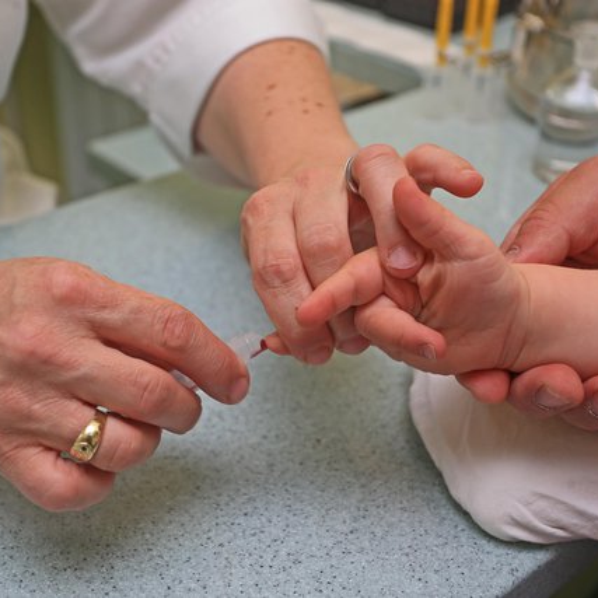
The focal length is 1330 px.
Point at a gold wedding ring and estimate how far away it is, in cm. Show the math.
Pixel: (88, 439)
Opposite edges: (76, 461), (102, 411)
Apparent size = sqrt((102 - 76)^2 + (461 - 411)^2) = 56 px
True size ≈ 1.9 cm
Depth = focal length * true size / apparent size = 1330 * 1.9 / 56 = 45.1 cm
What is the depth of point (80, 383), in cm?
44.2
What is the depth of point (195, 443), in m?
0.504
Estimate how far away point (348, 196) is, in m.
0.489
